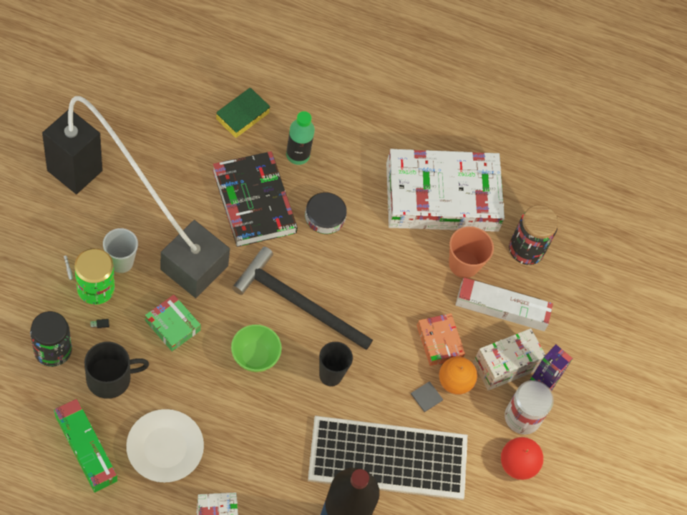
Straight-line distance, the box near (86, 445) to the can near (529, 407) in metres?
0.84
In this picture, how far from the camera is point (449, 315) in metres?
2.97
In three-dimensional space, how far apart are point (627, 360) and point (23, 173) in metres?
1.30
What distance separates the box near (86, 445) from the camera in metres?
2.75
